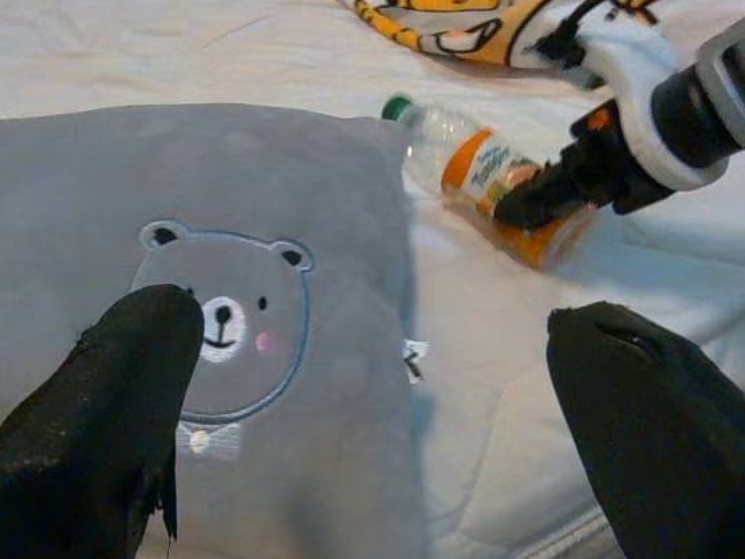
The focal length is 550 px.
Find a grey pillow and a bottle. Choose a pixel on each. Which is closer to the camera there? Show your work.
Grey pillow: pixel (263, 208), depth: about 25.9 cm
Bottle: pixel (460, 160), depth: about 38.6 cm
Comparison: 25.9 < 38.6
Closer to the camera: grey pillow
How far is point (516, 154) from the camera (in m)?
0.374
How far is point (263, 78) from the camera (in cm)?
60.2
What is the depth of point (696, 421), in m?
0.066
